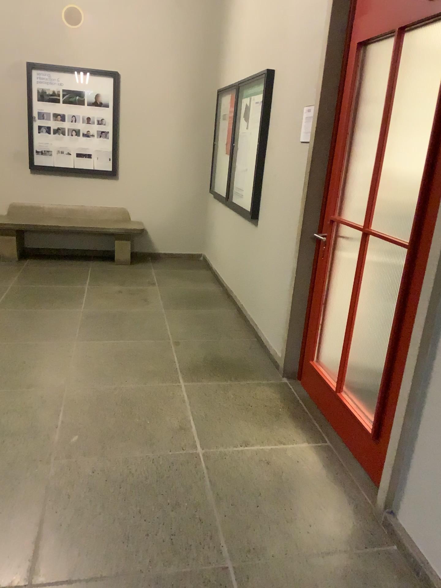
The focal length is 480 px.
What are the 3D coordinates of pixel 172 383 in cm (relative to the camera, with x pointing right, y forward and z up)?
(-30, 302, -60)

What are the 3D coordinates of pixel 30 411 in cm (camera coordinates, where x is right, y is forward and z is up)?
(-102, 260, -66)

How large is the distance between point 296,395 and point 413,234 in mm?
1412

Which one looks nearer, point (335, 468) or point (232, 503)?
point (232, 503)

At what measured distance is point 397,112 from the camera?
86.3 inches

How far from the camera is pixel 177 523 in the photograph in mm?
1924

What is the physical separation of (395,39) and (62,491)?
2399 millimetres

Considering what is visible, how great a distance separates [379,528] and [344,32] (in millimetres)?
2457

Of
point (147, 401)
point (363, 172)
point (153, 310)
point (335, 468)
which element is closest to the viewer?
point (335, 468)

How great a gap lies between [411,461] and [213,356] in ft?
5.86

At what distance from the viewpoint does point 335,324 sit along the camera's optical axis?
9.54 feet

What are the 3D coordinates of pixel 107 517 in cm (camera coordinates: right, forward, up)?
(-44, 193, -91)

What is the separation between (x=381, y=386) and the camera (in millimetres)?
2135

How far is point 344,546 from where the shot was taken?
1.88 metres

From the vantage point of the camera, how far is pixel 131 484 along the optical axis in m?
2.12

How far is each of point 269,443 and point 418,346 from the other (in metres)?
1.03

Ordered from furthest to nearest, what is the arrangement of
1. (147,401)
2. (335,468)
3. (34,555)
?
(147,401) → (335,468) → (34,555)

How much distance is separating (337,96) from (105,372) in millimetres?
2147

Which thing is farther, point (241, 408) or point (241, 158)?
point (241, 158)

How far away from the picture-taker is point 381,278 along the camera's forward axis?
2.35m

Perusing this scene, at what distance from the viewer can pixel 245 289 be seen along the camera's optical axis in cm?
427

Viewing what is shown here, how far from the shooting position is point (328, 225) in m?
2.75
